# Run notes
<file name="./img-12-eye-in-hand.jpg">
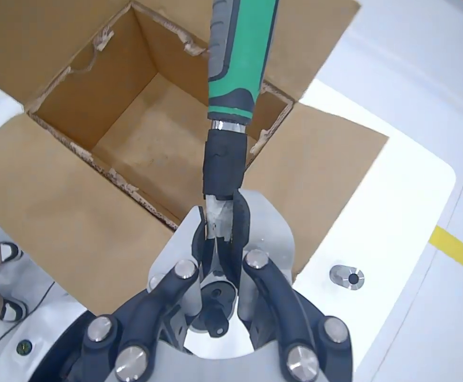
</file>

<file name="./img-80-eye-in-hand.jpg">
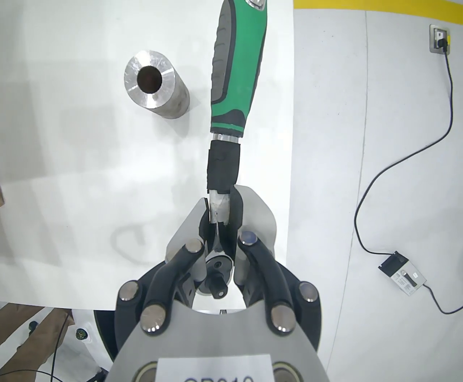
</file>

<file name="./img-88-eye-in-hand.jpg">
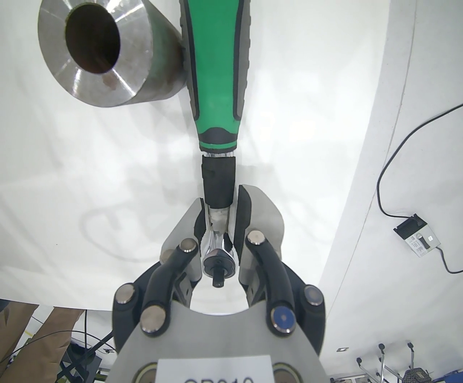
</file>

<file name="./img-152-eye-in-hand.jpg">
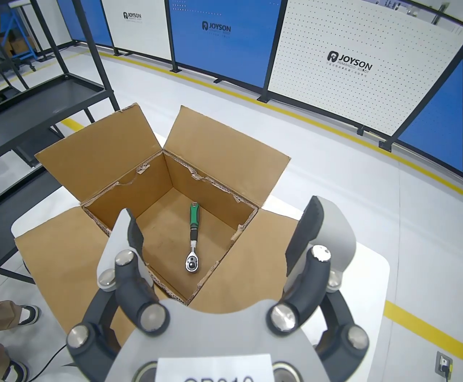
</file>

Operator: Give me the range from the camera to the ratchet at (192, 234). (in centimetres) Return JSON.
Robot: {"answer_cm": 46.9}
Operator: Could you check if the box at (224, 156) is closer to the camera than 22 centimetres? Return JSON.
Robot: {"answer": false}
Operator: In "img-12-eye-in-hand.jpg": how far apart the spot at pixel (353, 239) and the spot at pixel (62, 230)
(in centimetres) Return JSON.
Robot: {"answer_cm": 46.3}
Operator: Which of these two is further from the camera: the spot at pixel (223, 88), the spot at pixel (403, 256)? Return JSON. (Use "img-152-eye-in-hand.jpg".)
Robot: {"answer": "spot at pixel (223, 88)"}
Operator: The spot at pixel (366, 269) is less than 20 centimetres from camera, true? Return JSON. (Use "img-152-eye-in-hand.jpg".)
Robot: {"answer": false}
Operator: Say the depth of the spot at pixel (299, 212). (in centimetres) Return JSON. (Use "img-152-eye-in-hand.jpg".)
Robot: {"answer_cm": 55.3}
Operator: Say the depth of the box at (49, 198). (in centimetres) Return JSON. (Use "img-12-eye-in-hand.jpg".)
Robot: {"answer_cm": 26.5}
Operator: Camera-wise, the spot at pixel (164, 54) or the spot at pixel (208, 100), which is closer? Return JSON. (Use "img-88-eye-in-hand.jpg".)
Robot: {"answer": "spot at pixel (164, 54)"}
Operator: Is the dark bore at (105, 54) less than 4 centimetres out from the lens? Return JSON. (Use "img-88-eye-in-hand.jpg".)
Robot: {"answer": false}
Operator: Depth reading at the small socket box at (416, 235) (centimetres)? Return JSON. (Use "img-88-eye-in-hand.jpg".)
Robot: {"answer_cm": 79.5}
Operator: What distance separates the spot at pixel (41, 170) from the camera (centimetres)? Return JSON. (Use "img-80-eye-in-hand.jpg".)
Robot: {"answer_cm": 19.1}
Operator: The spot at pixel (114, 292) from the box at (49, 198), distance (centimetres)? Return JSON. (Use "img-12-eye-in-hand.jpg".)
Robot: {"answer_cm": 13.7}
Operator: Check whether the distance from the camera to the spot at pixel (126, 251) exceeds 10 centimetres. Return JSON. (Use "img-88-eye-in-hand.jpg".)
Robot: {"answer": true}
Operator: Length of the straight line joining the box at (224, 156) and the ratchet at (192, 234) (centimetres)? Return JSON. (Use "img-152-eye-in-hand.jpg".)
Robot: {"answer_cm": 22.6}
